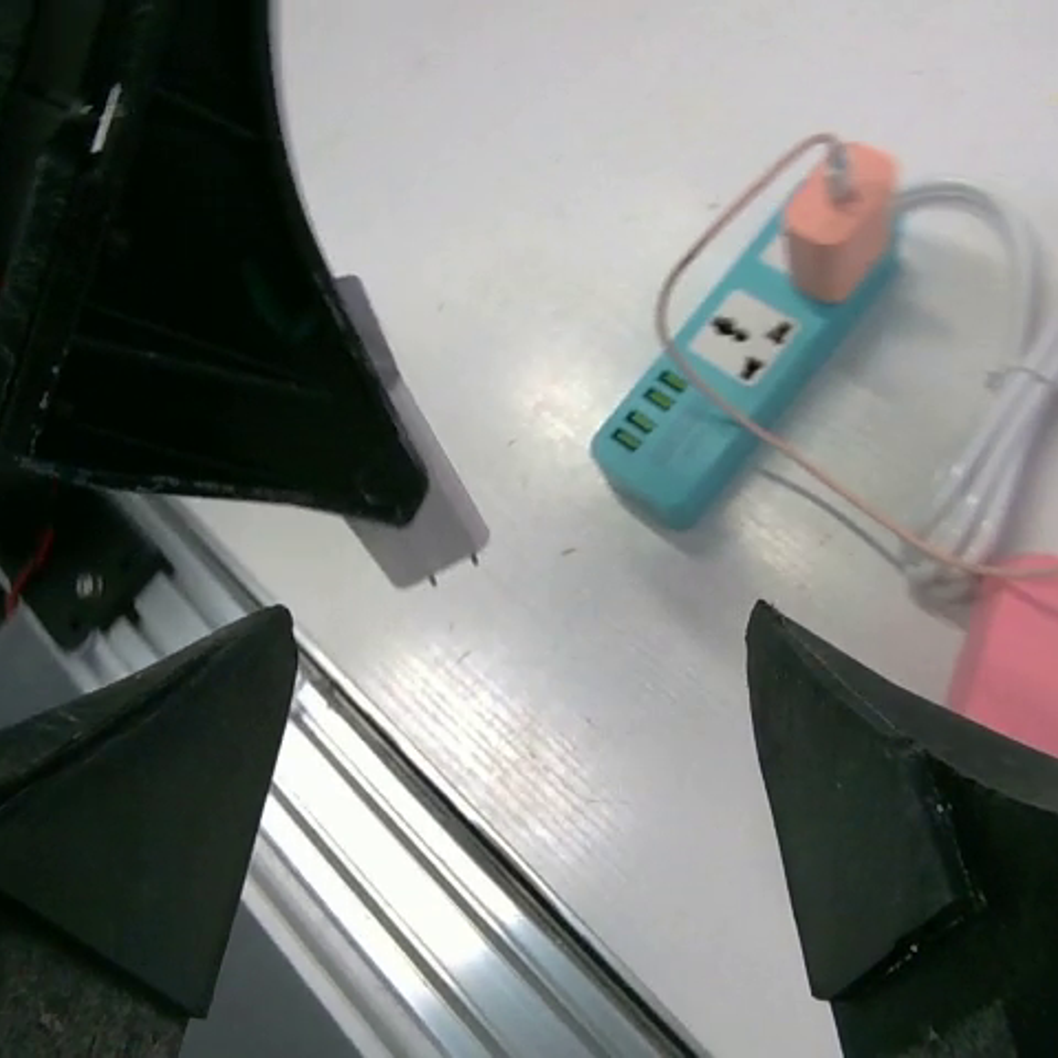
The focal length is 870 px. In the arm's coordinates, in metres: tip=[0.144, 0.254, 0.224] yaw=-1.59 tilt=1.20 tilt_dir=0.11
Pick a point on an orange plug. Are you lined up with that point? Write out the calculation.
Orange plug: at (838, 221)
Going straight down, the gripper lands at: (704, 725)
Error right in the image ~ 0.068 m
Error up in the image ~ 0.171 m
Image right, in the arm's axes = (cos(yaw), sin(yaw)) = (cos(-1.59), sin(-1.59)) = (-0.019, -1.000)
Image up, in the arm's axes = (-sin(yaw), cos(yaw)) = (1.000, -0.019)
Move = error right * image right + error up * image up = 0.068 * (-0.019, -1.000) + 0.171 * (1.000, -0.019) = (0.170, -0.071) m
Target = tip + move = (0.144, 0.254) + (0.170, -0.071) = (0.314, 0.183) m
Distance to move = sqrt(0.170**2 + (-0.071)**2) = 0.184 m
Lined up (within 0.02 m)? 0.184 >= 0.02, so no
